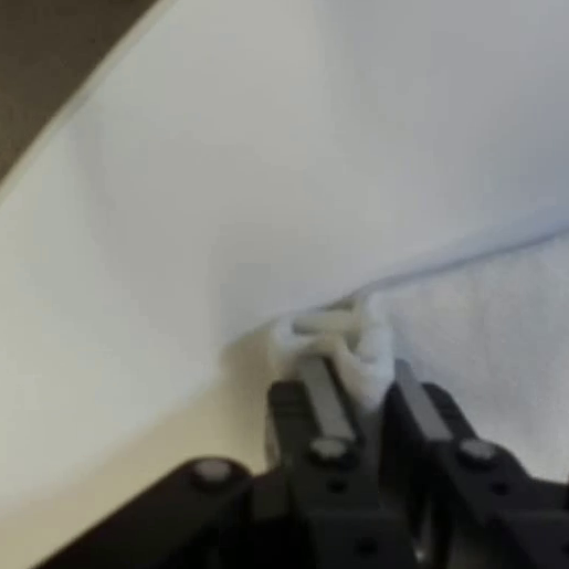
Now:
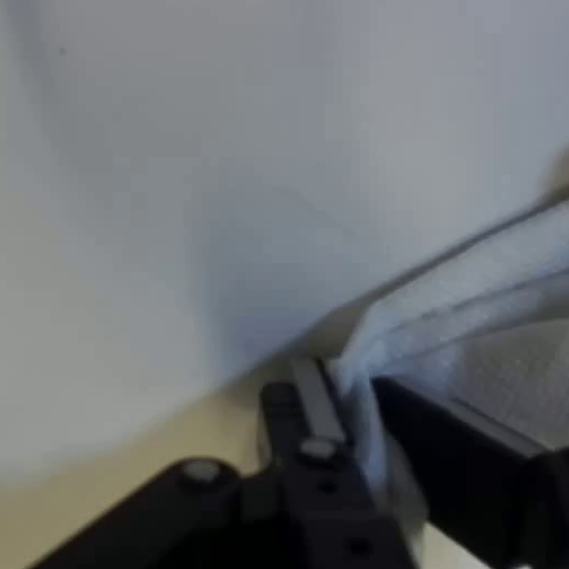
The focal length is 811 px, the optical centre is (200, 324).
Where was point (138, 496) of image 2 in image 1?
on the gripper
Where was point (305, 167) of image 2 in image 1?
out of view
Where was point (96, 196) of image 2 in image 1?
out of view
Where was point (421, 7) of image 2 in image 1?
out of view
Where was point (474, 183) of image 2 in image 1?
out of view
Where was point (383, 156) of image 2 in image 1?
out of view
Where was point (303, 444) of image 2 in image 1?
on the gripper
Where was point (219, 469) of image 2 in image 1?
on the gripper
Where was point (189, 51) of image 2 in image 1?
out of view
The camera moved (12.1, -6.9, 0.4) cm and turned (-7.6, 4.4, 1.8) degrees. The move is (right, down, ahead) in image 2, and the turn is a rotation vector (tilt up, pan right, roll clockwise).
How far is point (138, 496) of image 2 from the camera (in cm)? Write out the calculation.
Match in image 1: it moves with the camera, so can't triangulate
Depth by eye ≈ 11.6 cm
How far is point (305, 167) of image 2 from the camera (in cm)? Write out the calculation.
Match in image 1: out of view, so can't triangulate
Depth by eye ≈ 15.9 cm
